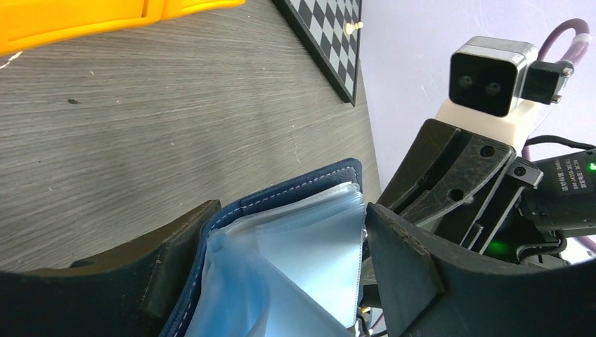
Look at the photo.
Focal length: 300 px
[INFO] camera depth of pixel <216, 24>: 32.4 centimeters
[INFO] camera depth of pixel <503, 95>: 18.6 centimeters
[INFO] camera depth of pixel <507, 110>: 18.9 centimeters
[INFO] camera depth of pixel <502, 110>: 19.1 centimeters
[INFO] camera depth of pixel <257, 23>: 38.9 centimeters
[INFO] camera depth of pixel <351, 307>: 14.4 centimeters
